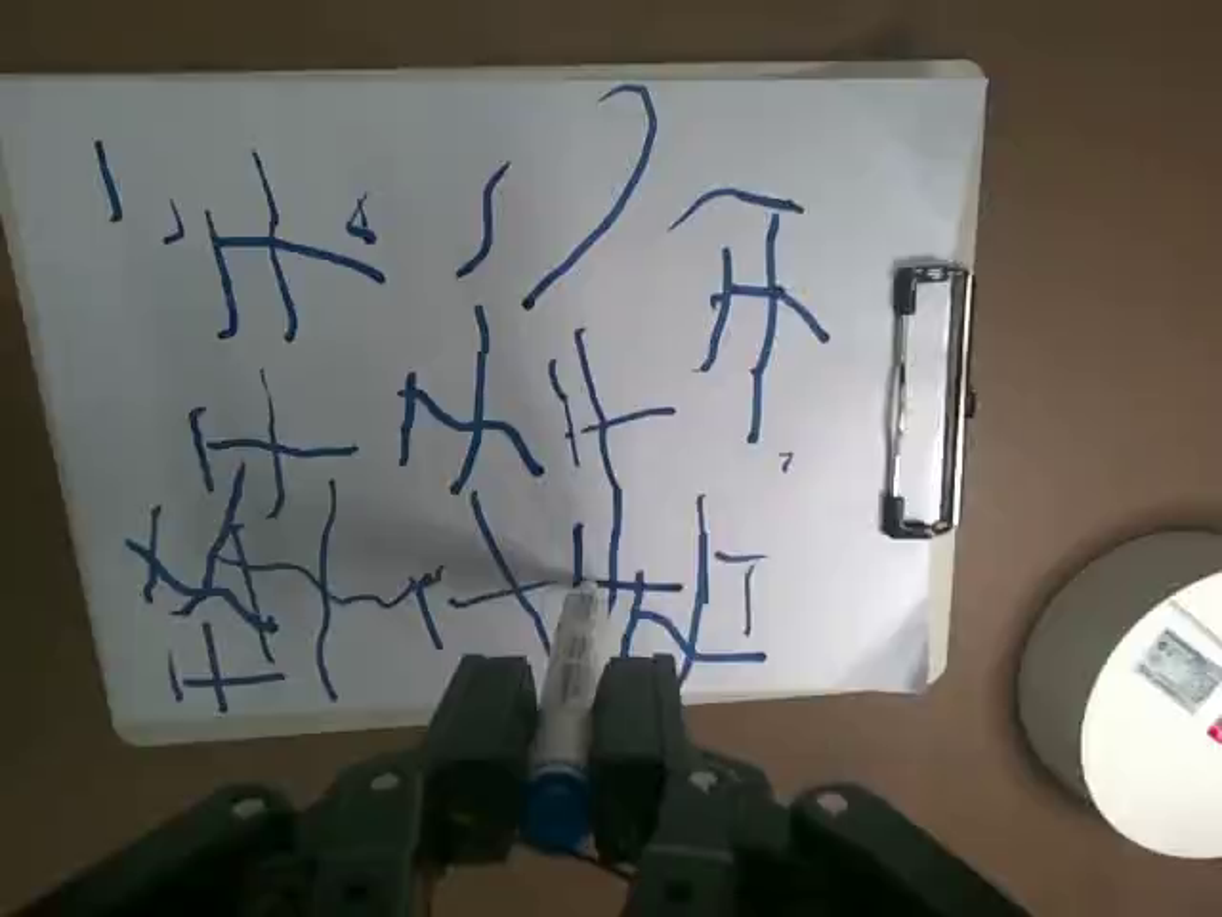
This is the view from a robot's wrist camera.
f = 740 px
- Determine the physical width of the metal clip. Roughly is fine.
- The span of the metal clip from edge to edge is 31 mm.
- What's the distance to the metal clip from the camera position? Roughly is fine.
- The depth of the metal clip is 257 mm.
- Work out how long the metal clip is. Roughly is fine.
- A ruler laid along the metal clip would read about 97 mm.
